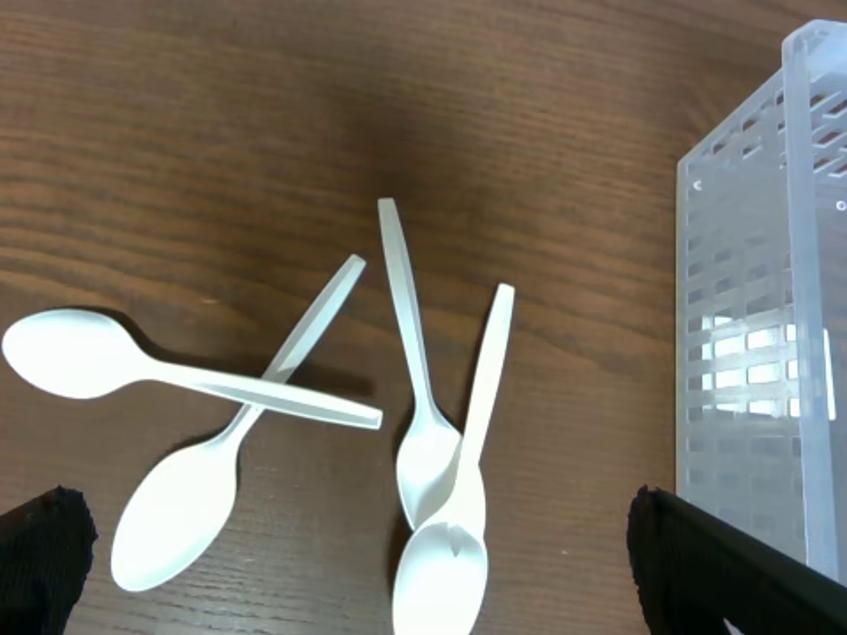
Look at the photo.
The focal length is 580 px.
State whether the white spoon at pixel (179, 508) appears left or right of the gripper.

left

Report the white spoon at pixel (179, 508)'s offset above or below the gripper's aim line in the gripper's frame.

down: 3.9 inches

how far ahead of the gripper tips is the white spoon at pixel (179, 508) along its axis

4.1 inches

